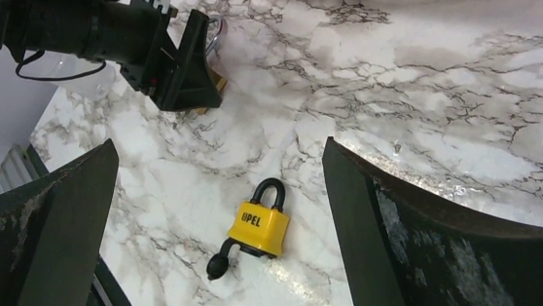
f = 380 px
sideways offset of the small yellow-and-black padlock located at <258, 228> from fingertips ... right 26 mm
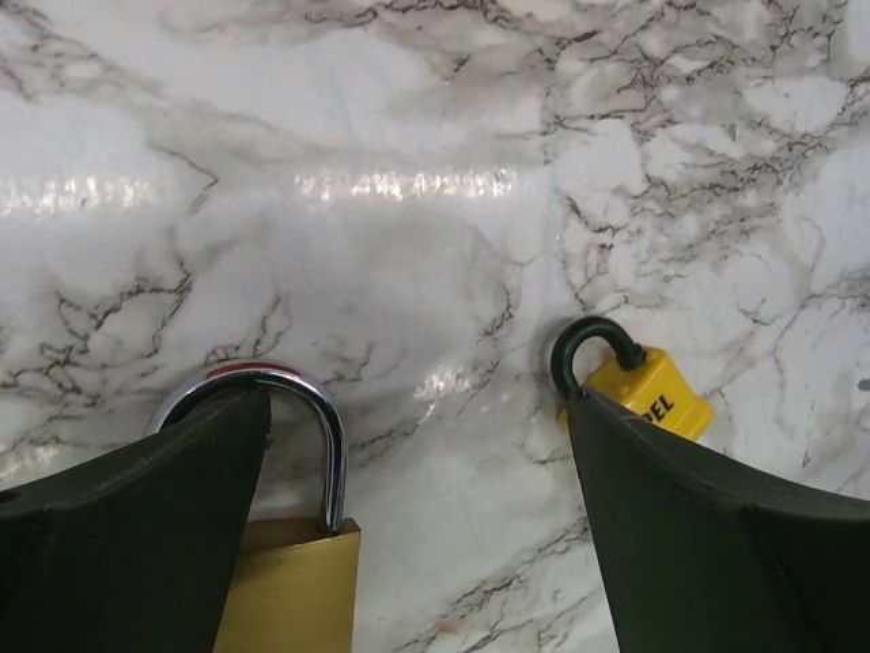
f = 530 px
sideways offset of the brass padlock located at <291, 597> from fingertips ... left 35 mm
